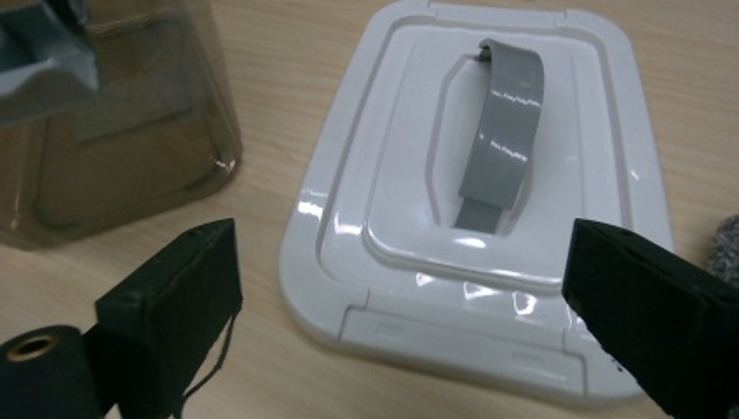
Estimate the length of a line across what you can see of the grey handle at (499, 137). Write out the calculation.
True size ≈ 2.4 cm
Opposite edges: (476, 134), (531, 143)
Apparent size = √((531 − 476)² + (143 − 134)²) = 56 px
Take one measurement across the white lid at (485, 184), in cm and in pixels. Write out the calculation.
True size ≈ 17.3 cm
Opposite edges: (318, 145), (667, 228)
Apparent size = √((667 − 318)² + (228 − 145)²) = 359 px
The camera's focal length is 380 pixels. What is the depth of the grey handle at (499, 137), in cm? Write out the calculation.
Distance from the camera = focal length × true size / apparent size = 380 × 2.4 / 56 = 16.3 cm
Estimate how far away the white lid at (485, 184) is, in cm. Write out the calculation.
Distance from the camera = focal length × true size / apparent size = 380 × 17.3 / 359 = 18.3 cm
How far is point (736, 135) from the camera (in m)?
0.20
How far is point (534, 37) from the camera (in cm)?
26.0
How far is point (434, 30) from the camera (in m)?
0.27
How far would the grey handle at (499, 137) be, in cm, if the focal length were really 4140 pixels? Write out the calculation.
Distance from the camera = focal length × true size / apparent size = 4140 × 2.4 / 56 = 177.4 cm
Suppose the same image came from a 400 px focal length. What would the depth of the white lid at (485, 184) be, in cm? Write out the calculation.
Distance from the camera = focal length × true size / apparent size = 400 × 17.3 / 359 = 19.3 cm
